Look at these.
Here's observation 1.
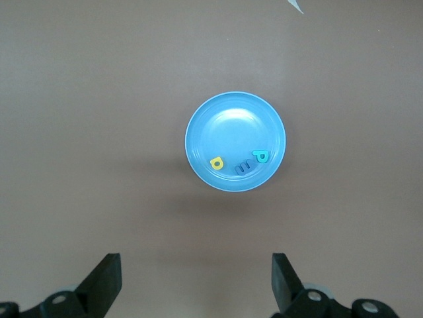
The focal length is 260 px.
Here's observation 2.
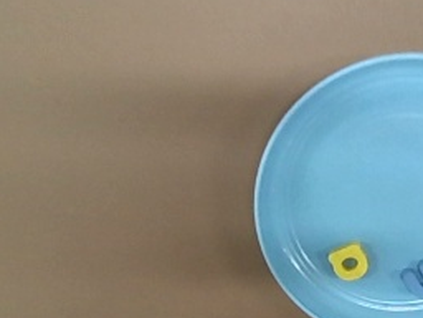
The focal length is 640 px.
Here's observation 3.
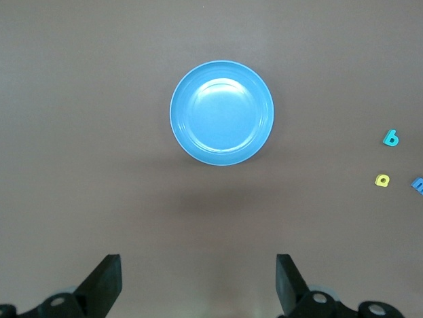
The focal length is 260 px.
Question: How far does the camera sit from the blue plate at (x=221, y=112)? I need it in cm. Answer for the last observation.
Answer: 51.6 centimetres.

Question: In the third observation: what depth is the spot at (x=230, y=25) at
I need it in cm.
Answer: 48.5 centimetres.

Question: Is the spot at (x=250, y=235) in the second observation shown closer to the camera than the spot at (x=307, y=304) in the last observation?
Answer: No.

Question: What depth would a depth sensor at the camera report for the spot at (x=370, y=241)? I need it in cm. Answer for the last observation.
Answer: 57.6 centimetres.

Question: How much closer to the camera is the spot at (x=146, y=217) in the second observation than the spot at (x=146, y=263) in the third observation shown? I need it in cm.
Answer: 14.6 centimetres.

